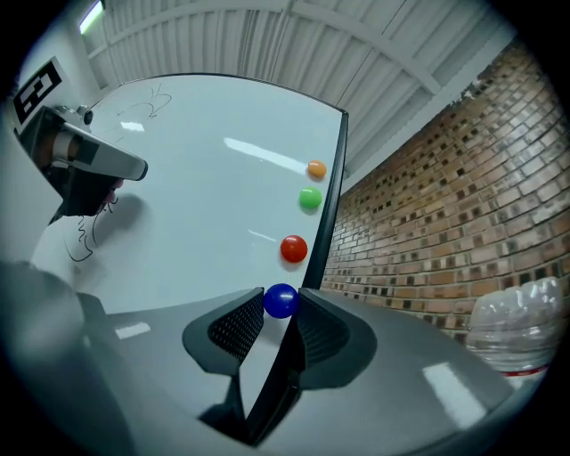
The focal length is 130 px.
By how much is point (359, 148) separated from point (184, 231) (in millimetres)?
1893

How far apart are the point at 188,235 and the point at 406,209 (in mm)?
1029

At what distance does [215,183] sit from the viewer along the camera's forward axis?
0.152m

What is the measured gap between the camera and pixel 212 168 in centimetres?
15.8

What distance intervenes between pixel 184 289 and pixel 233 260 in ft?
0.193

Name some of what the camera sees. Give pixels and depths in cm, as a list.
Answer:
- red magnet (295, 249): 13.7 cm

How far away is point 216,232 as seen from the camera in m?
0.134

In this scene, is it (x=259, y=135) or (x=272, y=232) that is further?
(x=259, y=135)

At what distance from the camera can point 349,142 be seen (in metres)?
1.396

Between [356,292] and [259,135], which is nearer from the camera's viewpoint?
[259,135]

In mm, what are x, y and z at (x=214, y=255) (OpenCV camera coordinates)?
(-70, 31, 126)

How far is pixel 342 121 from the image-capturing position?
281 millimetres

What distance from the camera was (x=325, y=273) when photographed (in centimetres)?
125.6

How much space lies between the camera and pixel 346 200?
1.475m

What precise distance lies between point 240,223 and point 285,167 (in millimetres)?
103

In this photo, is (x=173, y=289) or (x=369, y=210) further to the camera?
(x=369, y=210)

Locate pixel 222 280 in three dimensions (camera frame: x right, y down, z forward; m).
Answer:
(-0.060, 0.055, 0.120)

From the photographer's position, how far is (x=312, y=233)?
15.8cm
